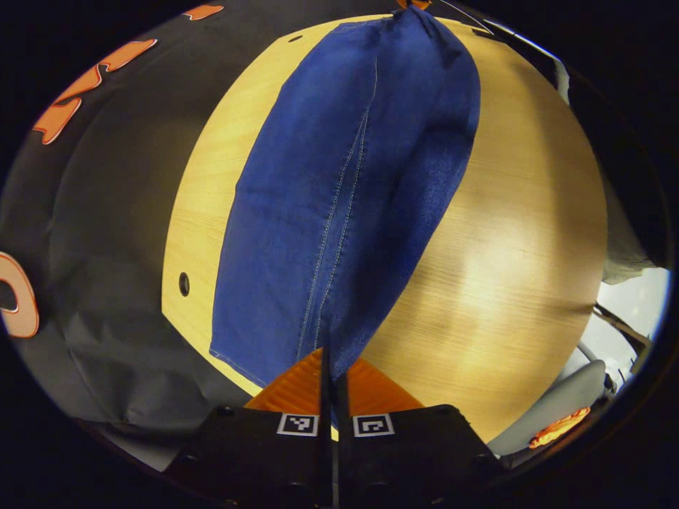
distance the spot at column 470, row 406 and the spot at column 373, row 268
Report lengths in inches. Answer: 8.0 inches
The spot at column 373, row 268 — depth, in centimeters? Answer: 20.9 centimeters
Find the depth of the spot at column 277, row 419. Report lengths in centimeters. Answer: 6.0 centimeters
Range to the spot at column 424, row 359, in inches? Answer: 7.3 inches
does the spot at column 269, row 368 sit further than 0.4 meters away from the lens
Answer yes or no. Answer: No
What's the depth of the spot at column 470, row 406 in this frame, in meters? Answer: 0.154 meters
